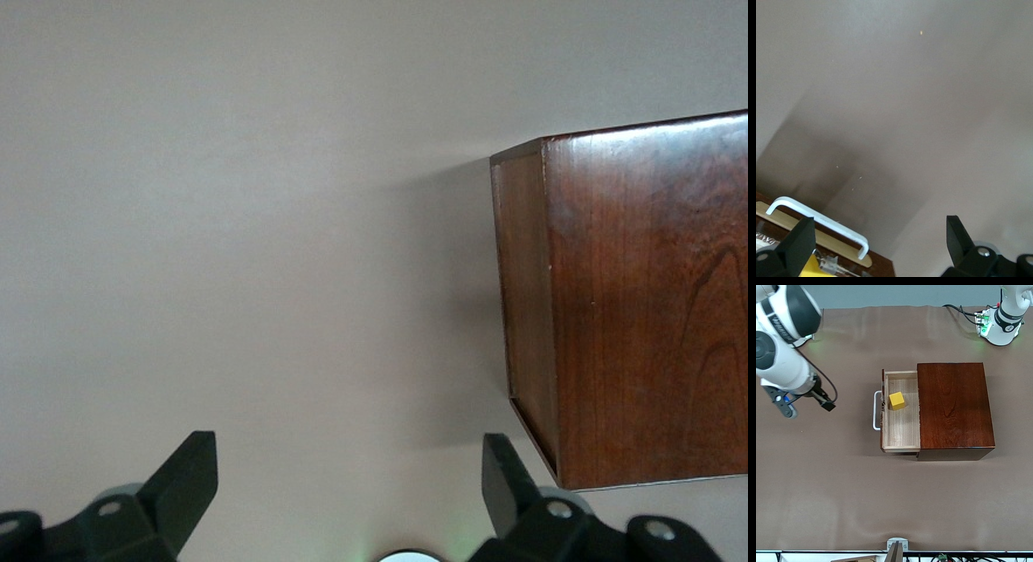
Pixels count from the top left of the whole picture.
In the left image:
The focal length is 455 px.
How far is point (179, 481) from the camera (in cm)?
12.1
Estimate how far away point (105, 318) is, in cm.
64.8
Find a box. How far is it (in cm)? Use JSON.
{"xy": [631, 305], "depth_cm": 40.9}
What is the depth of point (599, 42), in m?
0.559
